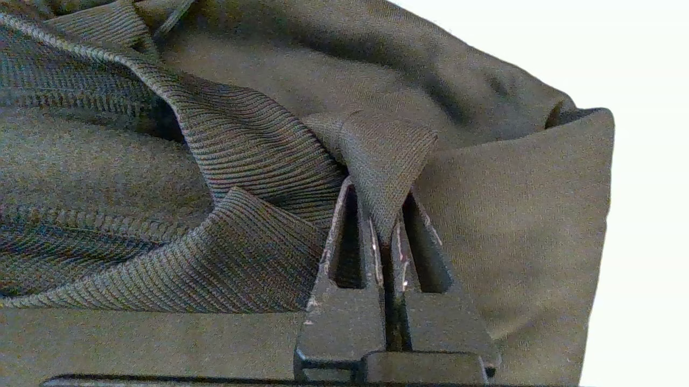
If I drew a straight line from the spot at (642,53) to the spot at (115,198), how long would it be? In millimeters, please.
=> 258 millimeters
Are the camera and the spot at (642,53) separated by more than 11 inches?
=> no
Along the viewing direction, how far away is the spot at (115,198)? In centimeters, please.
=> 13.7 centimeters
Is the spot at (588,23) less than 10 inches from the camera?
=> yes
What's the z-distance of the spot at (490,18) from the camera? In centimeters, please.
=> 17.5 centimeters
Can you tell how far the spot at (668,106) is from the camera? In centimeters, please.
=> 17.4 centimeters
